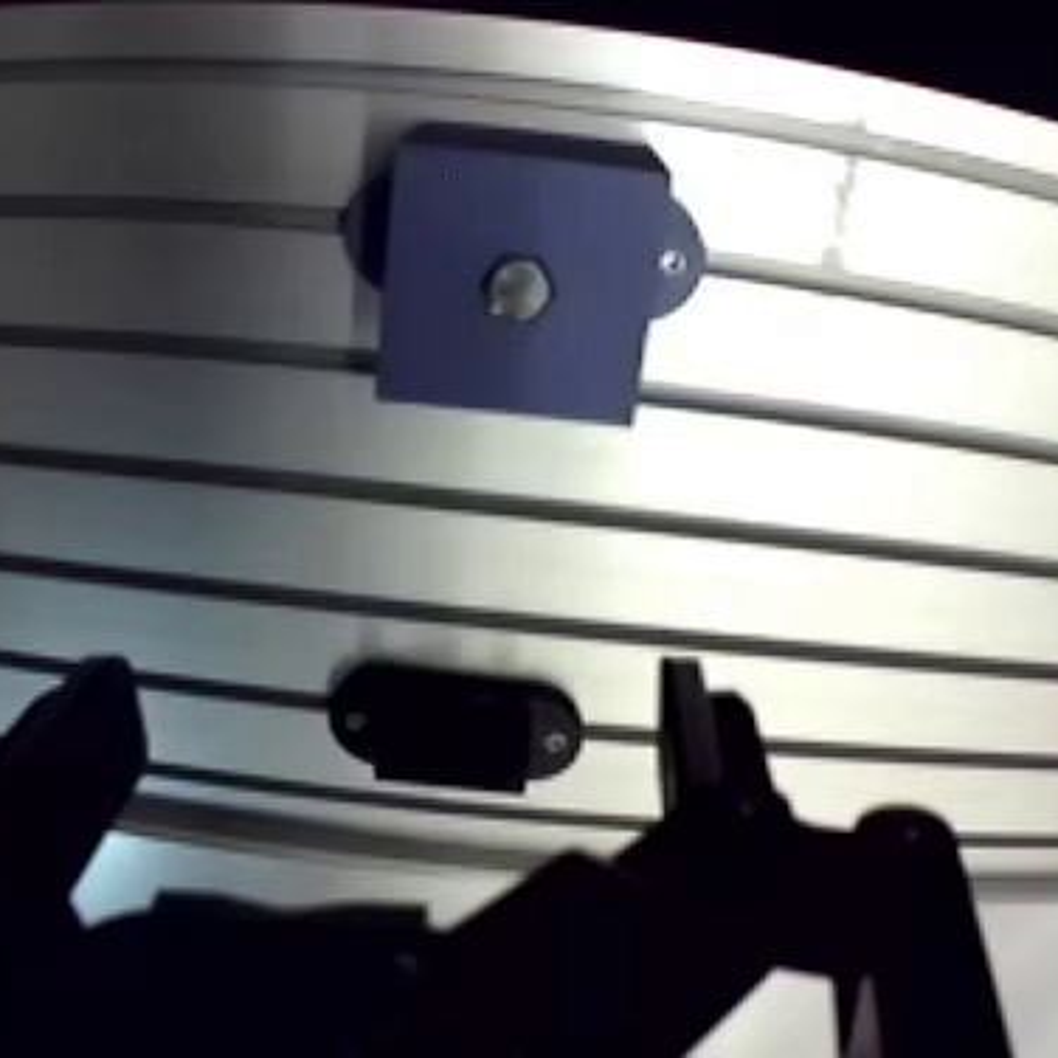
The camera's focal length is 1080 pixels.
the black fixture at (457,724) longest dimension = 0.105 m.
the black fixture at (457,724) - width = 0.047 m.
